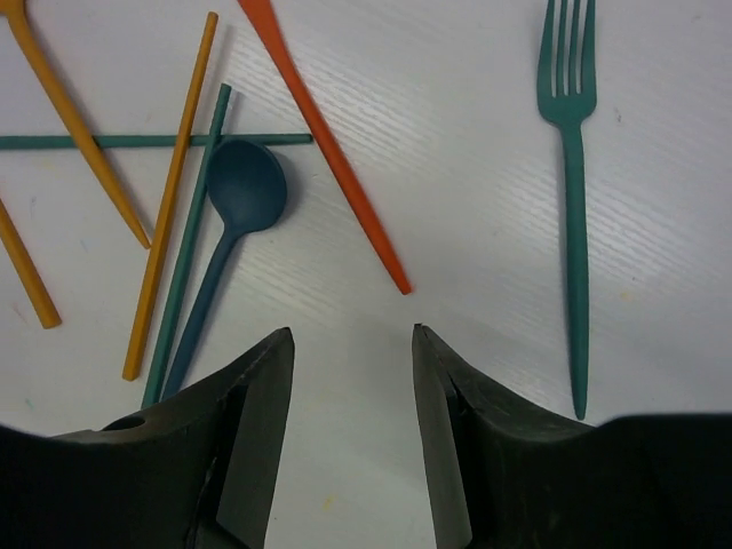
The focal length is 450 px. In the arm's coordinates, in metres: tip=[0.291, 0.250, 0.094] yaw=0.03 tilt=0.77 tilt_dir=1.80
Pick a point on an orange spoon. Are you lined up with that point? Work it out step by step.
Orange spoon: at (263, 23)
Going straight down, the gripper lands at: (384, 302)
Error right in the picture ~ -0.052 m
Error up in the picture ~ 0.126 m
Picture right, in the arm's axes = (cos(yaw), sin(yaw)) = (cos(0.03), sin(0.03)) = (1.000, 0.030)
Picture up, in the arm's axes = (-sin(yaw), cos(yaw)) = (-0.030, 1.000)
Move = error right * picture right + error up * picture up = -0.052 * (1.000, 0.030) + 0.126 * (-0.030, 1.000) = (-0.056, 0.124) m
Goal = tip + move = (0.291, 0.250) + (-0.056, 0.124) = (0.235, 0.374) m
Length of the move = sqrt((-0.056)**2 + 0.124**2) = 0.136 m
Lined up (within 0.02 m)? 0.136 >= 0.02, so no
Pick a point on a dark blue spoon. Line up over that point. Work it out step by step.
Dark blue spoon: at (245, 177)
Going straight down, the gripper lands at: (384, 302)
Error right in the picture ~ -0.060 m
Error up in the picture ~ 0.058 m
Picture right, in the arm's axes = (cos(yaw), sin(yaw)) = (cos(0.03), sin(0.03)) = (1.000, 0.030)
Picture up, in the arm's axes = (-sin(yaw), cos(yaw)) = (-0.030, 1.000)
Move = error right * picture right + error up * picture up = -0.060 * (1.000, 0.030) + 0.058 * (-0.030, 1.000) = (-0.062, 0.056) m
Goal = tip + move = (0.291, 0.250) + (-0.062, 0.056) = (0.229, 0.306) m
Length of the move = sqrt((-0.062)**2 + 0.056**2) = 0.084 m
Lined up already (within 0.02 m)? 0.084 >= 0.02, so no
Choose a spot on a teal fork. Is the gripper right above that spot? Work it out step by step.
Teal fork: at (567, 103)
Going straight down, the gripper lands at: (384, 302)
Error right in the picture ~ 0.078 m
Error up in the picture ~ 0.085 m
Picture right, in the arm's axes = (cos(yaw), sin(yaw)) = (cos(0.03), sin(0.03)) = (1.000, 0.030)
Picture up, in the arm's axes = (-sin(yaw), cos(yaw)) = (-0.030, 1.000)
Move = error right * picture right + error up * picture up = 0.078 * (1.000, 0.030) + 0.085 * (-0.030, 1.000) = (0.075, 0.087) m
Goal = tip + move = (0.291, 0.250) + (0.075, 0.087) = (0.366, 0.337) m
Length of the move = sqrt(0.075**2 + 0.087**2) = 0.115 m
Lined up (within 0.02 m)? 0.115 >= 0.02, so no
